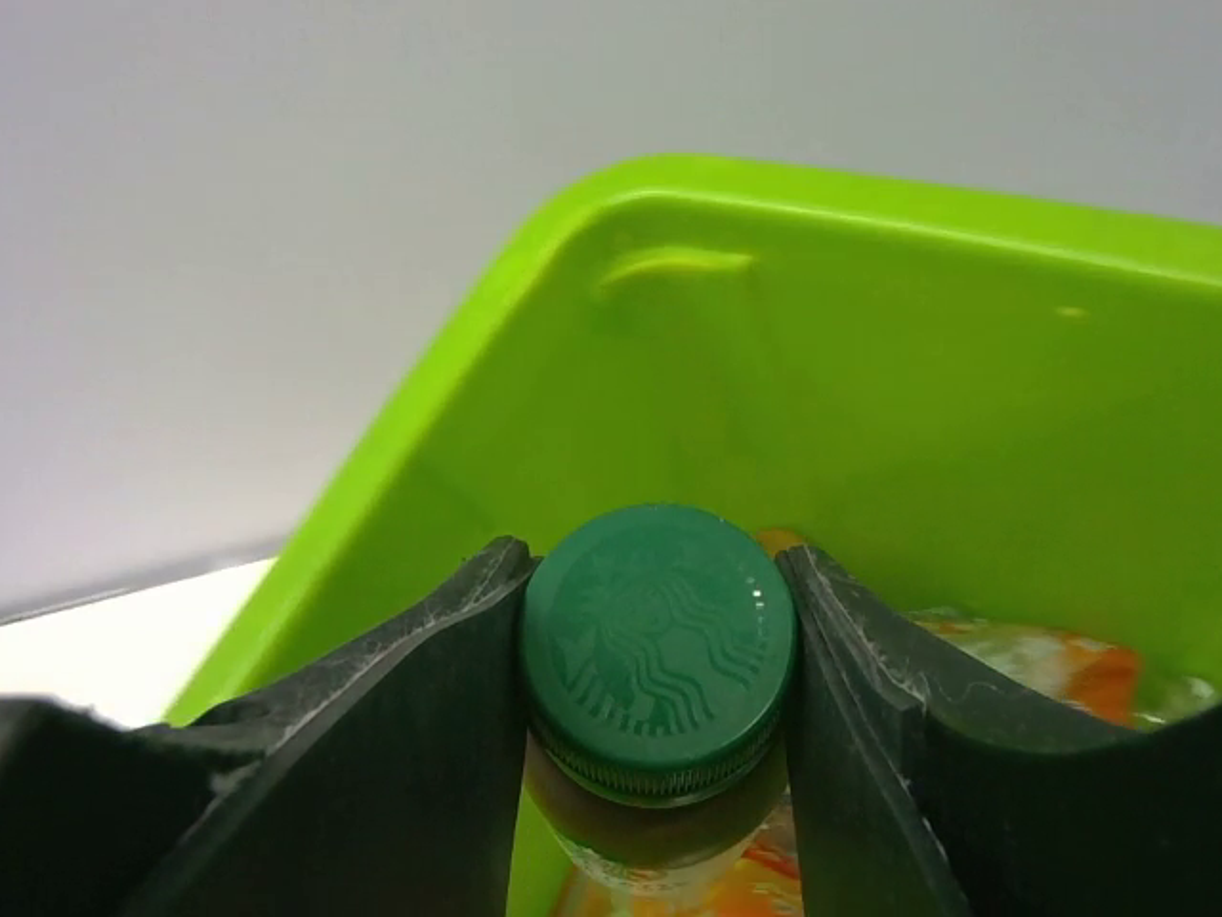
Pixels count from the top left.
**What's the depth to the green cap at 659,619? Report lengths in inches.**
approximately 4.3 inches

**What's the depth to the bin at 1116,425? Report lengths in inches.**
approximately 8.7 inches

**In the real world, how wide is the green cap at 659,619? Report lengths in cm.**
approximately 3.5 centimeters

